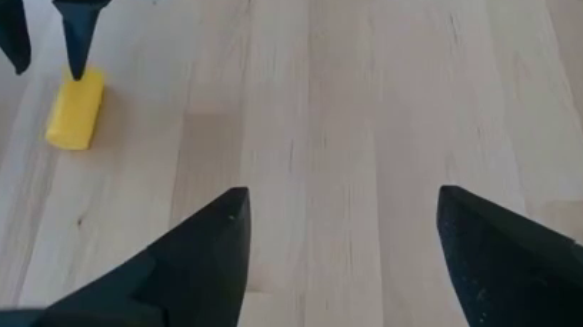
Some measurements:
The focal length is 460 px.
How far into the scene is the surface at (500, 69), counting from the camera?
About 333 millimetres
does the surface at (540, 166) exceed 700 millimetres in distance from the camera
No
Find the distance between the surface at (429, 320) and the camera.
About 274 millimetres
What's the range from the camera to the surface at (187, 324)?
About 66 millimetres
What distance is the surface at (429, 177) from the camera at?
About 308 millimetres
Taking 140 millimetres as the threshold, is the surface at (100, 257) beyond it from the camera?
Yes
